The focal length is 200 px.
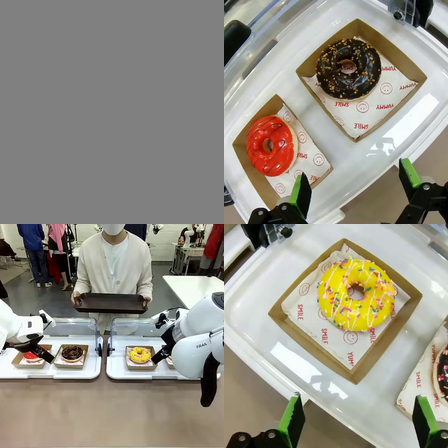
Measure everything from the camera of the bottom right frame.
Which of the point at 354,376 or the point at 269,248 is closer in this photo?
the point at 354,376

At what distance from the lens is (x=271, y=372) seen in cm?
22.0

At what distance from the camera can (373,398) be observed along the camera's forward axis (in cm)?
23.6

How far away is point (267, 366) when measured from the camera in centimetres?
22.2

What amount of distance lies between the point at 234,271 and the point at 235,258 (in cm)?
2.4

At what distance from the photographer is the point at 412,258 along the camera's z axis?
0.909 ft

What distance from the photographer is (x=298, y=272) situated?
26.5cm

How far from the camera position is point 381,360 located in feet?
0.812

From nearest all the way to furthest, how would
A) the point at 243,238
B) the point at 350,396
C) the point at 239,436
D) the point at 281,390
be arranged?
the point at 239,436, the point at 281,390, the point at 350,396, the point at 243,238

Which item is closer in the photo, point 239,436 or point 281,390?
point 239,436

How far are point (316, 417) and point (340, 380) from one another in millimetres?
55

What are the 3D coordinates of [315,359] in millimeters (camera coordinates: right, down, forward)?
(-25, 28, 243)

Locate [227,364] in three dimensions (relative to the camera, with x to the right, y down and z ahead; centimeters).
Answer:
(-14.7, 3.6, 24.4)

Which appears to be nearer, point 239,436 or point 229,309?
point 239,436

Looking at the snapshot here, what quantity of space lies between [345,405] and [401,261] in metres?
0.214

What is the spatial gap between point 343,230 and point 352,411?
25.6 cm

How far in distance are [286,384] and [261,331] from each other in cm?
7.4

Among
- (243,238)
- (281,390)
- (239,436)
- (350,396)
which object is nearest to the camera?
(239,436)

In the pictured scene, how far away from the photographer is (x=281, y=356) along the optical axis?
0.238 m

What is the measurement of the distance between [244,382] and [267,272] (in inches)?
5.85

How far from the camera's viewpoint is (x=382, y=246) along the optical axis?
0.279 meters

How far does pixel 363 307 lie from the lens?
8.86 inches

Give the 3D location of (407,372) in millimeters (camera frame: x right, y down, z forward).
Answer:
(91, 47, 246)
